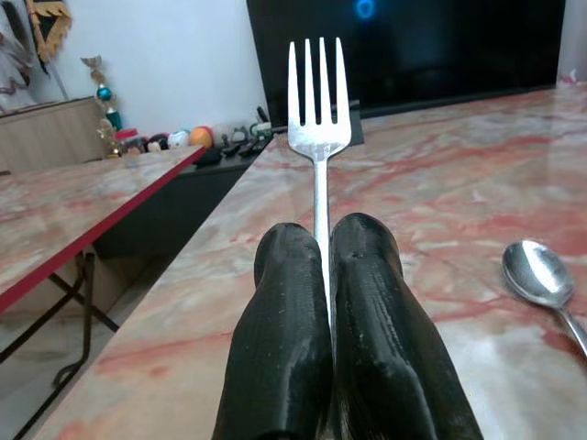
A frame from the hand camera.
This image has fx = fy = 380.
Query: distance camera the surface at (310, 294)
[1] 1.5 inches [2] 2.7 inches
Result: 2
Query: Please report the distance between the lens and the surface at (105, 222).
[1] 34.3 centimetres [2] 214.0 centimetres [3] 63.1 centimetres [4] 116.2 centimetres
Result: 3
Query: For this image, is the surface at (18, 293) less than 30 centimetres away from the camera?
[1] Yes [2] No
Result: 2
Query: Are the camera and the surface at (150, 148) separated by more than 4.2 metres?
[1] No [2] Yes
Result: 1
